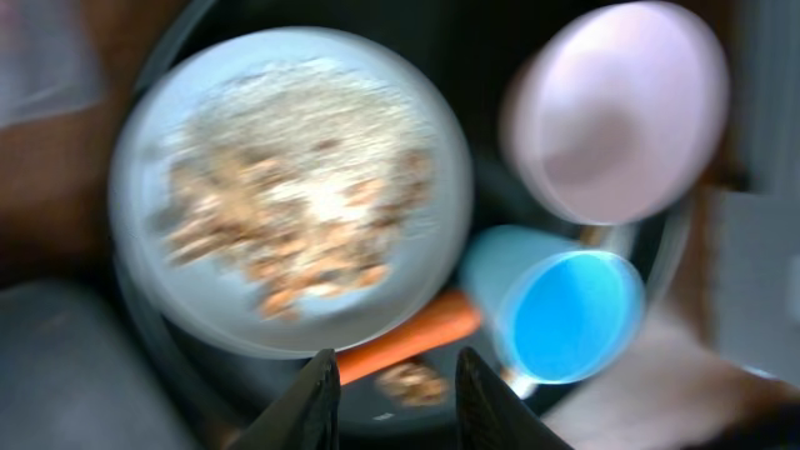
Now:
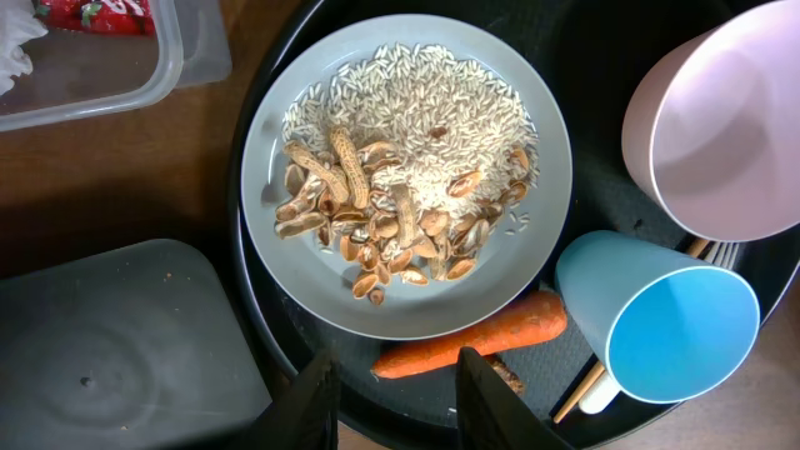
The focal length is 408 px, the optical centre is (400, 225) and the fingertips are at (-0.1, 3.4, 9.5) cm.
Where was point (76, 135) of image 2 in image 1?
out of view
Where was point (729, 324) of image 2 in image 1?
[607, 303]
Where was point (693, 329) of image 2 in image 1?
[581, 311]
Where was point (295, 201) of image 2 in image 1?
[191, 226]
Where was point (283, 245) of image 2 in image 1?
[182, 273]
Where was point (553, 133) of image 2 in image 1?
[449, 135]
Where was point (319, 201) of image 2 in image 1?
[216, 224]
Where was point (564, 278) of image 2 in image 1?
[474, 274]
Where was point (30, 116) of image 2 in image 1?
out of view
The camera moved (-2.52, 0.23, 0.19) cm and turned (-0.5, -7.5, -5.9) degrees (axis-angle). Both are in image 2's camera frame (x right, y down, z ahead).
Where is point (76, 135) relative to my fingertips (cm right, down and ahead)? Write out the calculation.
Match in image 1: out of view, so can't triangulate
Estimated depth: about 22.8 cm
Right of the camera: about -18.4 cm
Down from the camera: about -5.1 cm
Offset = (right, down, depth) - fingertips = (-18.4, -5.1, 22.8) - (-0.1, 3.4, 9.5) = (-18.3, -8.5, 13.3) cm
If I closed now, would that point be between the fingertips? no
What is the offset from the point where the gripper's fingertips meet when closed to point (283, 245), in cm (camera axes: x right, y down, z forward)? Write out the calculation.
Match in image 1: (182, 273)
Lens distortion: small
Without the rotation = (182, 273) rotated by (0.5, 7.5, 5.9) degrees = (243, 248)
Disparity in x = 243 - 283 = -40 px
Pixels from centre = 243 - 400 = -157 px
Depth = (focal length * move right - pixels from centre * move ahead) / disparity = (408 * (-2.52) - (-157) * 0.19) / (-40) = (-1028.16 - (-29.83)) / (-40) = -998.33 / (-40) = 25.0 cm
Right of the camera = (x - centre x) * depth / focal length = (283 - 400) * 25.0 / 408 = -7.2 cm
Down from the camera = (y - centre y) * depth / focal length = (245 - 225) * 25.0 / 408 = 1.2 cm
Offset = (right, down, depth) - fingertips = (-7.2, 1.2, 25.0) - (-0.1, 3.4, 9.5) = (-7.1, -2.2, 15.5) cm
If I closed now, would that point be between the fingertips? no
